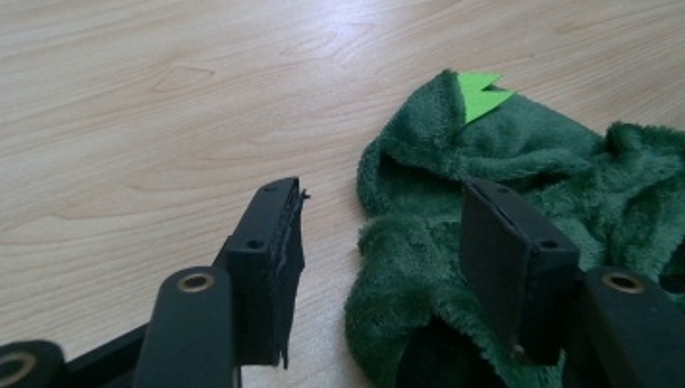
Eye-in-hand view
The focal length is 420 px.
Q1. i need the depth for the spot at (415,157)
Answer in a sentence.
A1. The depth is 173 mm.

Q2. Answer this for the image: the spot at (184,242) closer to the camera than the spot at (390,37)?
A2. Yes

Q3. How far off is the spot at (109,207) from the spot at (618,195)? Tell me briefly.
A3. Close to 205 mm.

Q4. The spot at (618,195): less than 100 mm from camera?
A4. No

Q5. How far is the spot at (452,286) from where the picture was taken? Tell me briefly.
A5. Looks like 127 mm.

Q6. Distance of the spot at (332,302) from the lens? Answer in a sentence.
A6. Its depth is about 158 mm.

